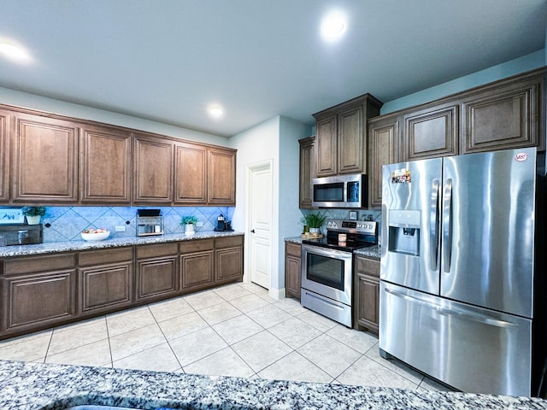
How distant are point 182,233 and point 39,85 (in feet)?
8.59

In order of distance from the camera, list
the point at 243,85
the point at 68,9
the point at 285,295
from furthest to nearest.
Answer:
the point at 285,295, the point at 243,85, the point at 68,9

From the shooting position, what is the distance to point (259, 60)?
228cm

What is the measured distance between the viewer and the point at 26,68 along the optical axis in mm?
2439

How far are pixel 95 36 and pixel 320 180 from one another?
2.79 metres

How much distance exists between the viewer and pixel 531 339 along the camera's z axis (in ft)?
5.05

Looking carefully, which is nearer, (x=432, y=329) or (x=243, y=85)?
(x=432, y=329)

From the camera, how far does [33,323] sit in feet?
8.45

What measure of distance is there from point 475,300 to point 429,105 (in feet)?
6.02

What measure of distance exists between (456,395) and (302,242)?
271 centimetres

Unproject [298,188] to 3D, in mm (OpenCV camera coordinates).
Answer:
(416, -275, 3939)

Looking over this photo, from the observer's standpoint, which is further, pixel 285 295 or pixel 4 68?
pixel 285 295

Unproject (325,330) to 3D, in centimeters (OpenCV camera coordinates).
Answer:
(59, 144, 273)

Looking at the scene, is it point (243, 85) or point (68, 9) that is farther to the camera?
point (243, 85)

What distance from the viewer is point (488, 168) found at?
5.56 feet

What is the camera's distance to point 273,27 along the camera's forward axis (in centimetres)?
187

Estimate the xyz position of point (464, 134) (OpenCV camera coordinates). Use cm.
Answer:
(176, -65, 220)

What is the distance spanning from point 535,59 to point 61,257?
5.13 meters

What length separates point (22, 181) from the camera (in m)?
2.72

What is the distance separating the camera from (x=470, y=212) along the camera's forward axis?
69.4 inches

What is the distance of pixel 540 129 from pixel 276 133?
2792mm

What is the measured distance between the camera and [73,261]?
111 inches

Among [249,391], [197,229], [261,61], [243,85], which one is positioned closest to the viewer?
[249,391]
